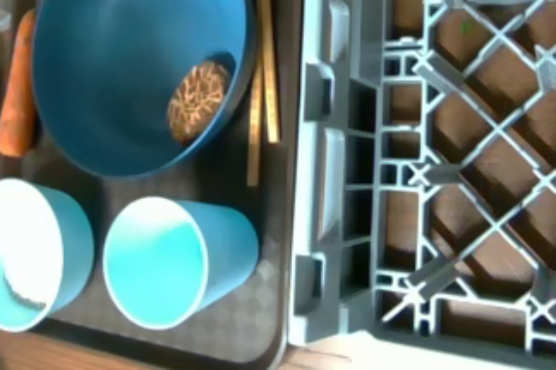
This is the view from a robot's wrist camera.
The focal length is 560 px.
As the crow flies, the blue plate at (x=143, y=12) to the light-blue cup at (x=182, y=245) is 19.3 centimetres.
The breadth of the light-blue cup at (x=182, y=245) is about 9.6 centimetres.
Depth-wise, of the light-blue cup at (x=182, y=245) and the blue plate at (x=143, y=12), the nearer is the light-blue cup.
